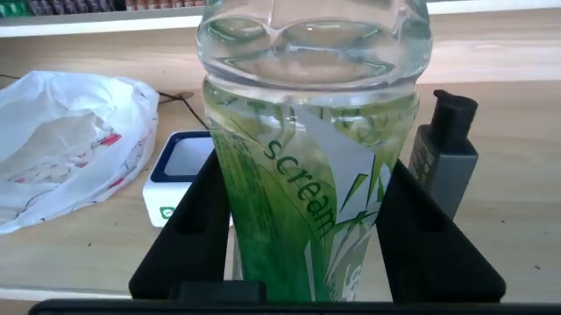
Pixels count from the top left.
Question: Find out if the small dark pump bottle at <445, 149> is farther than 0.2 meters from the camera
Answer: yes

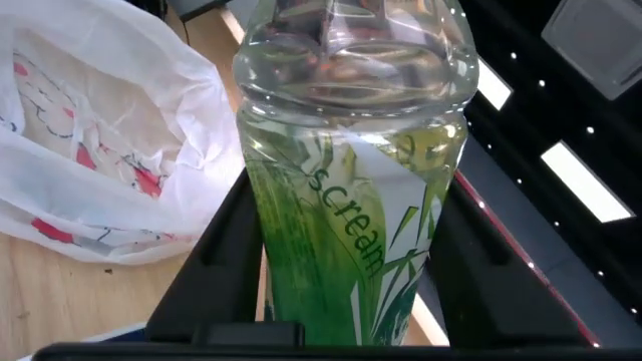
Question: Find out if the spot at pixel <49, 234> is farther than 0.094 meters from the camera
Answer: yes

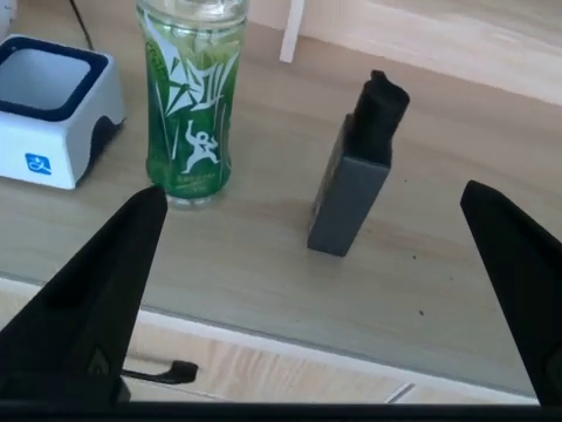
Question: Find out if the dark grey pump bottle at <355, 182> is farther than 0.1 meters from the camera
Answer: yes

